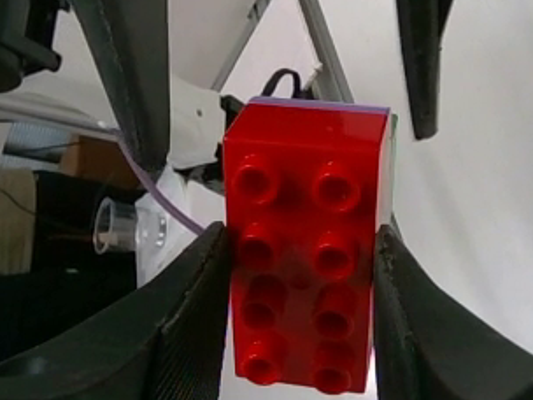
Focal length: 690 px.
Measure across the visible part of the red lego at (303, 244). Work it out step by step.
Actual size: about 6.4 cm
Edges: (298, 385), (310, 103)
Size in the image = sqrt((310 - 298)^2 + (385 - 103)^2) = 282 px
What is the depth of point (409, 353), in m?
0.08
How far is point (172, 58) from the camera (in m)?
1.01
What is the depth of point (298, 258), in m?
0.14
